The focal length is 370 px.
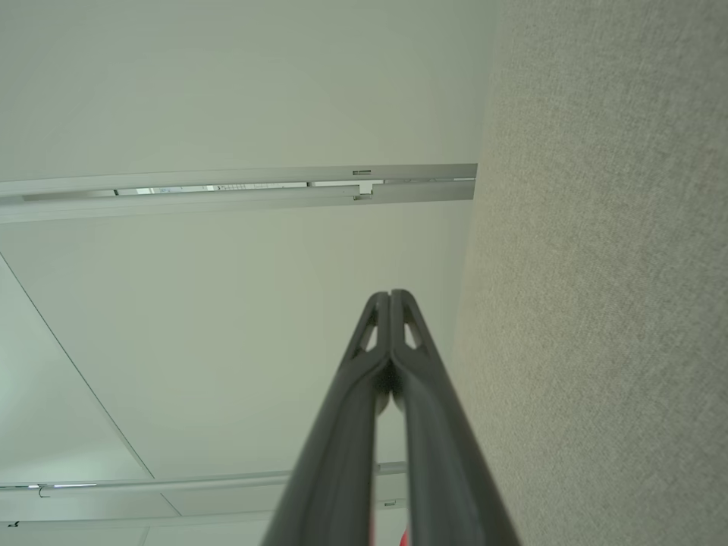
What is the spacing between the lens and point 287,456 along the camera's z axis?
118.4 cm

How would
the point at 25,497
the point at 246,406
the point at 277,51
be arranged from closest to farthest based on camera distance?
the point at 277,51 → the point at 246,406 → the point at 25,497

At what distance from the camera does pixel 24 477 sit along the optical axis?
113.9cm

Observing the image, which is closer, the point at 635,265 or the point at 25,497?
the point at 635,265

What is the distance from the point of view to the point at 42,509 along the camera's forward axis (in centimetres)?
122.8

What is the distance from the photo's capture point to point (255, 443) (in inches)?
44.74

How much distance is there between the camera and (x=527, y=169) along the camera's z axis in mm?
263

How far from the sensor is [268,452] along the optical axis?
1.167 m

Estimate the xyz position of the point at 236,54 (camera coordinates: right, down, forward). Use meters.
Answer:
(-0.206, -0.355, 0.609)

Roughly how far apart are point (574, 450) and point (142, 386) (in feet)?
3.406

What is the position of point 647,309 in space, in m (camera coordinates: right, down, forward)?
(0.124, 0.016, 0.158)

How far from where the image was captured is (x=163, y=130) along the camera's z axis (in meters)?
0.669

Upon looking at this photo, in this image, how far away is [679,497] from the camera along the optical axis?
0.476 feet

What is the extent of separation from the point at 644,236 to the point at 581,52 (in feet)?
0.367

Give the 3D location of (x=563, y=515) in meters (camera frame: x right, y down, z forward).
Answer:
(0.127, 0.154, 0.230)

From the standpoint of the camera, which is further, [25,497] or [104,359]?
[25,497]

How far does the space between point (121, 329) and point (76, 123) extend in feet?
1.477

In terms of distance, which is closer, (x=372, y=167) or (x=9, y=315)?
(x=372, y=167)

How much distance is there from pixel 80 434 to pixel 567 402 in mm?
1273

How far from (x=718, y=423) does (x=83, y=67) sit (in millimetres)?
853

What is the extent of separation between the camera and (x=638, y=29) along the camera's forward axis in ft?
0.506

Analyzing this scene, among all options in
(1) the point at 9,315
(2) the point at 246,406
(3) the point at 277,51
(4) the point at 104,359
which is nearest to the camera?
(3) the point at 277,51

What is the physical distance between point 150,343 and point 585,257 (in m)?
0.956
